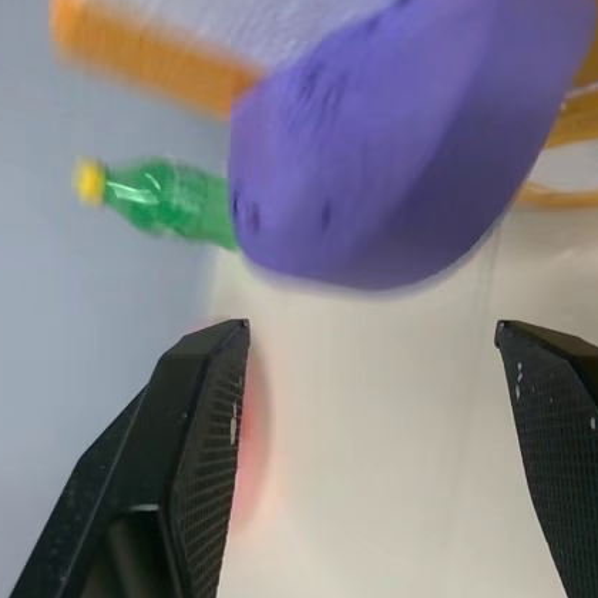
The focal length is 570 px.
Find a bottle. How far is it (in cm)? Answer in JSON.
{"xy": [161, 195], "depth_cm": 42.4}
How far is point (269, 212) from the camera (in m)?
0.121
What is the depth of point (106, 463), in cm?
6.4
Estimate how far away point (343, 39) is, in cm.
10.4
